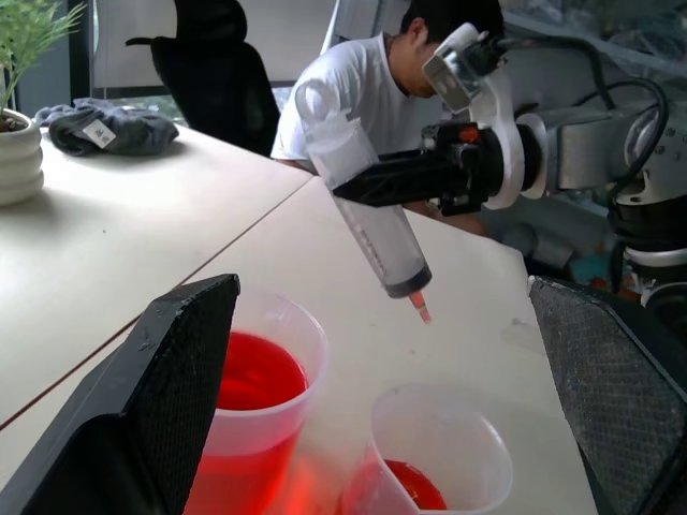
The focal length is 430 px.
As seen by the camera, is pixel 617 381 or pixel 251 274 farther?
pixel 251 274

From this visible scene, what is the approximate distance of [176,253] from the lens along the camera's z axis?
431 mm

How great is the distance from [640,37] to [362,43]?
87.4 cm

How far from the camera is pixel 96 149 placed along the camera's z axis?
0.56 meters

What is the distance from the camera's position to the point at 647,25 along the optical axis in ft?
3.89

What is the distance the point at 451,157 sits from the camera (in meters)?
0.26

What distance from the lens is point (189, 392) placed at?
7.2 centimetres

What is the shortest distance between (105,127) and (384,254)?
45.8 centimetres

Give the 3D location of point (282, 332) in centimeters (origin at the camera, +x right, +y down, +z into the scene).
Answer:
(-3.4, 4.1, 24.2)

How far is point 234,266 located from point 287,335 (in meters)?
0.22

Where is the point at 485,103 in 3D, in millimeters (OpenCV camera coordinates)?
(91, -101, 265)

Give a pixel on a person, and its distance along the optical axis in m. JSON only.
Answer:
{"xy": [365, 86], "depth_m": 0.923}

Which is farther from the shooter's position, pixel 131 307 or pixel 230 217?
pixel 230 217

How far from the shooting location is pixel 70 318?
1.046 ft

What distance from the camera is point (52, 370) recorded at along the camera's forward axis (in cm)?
27.7

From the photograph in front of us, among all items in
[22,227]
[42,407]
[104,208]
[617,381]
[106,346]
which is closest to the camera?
[617,381]

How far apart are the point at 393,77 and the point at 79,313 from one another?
849 millimetres

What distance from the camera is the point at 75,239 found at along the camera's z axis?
1.319 feet
